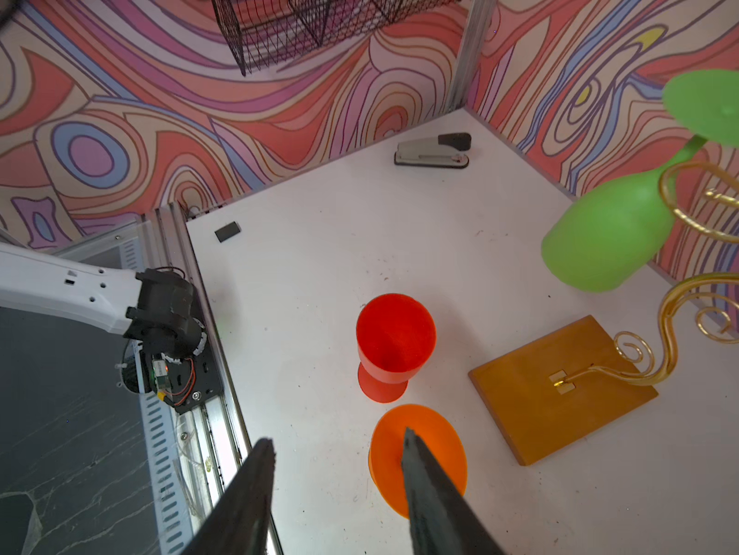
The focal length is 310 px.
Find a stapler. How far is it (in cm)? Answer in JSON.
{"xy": [439, 151], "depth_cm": 65.0}
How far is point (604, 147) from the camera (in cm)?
56.4
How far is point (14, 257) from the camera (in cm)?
31.2
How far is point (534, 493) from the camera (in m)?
0.386
